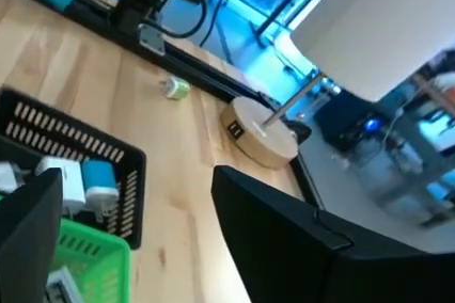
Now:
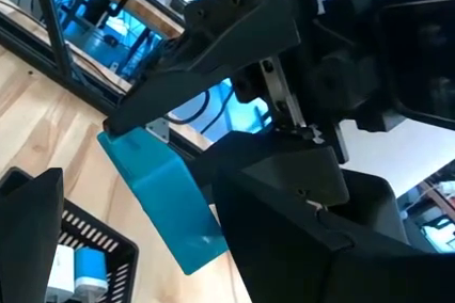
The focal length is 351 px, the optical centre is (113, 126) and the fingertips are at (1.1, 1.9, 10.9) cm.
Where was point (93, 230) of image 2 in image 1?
[97, 143]
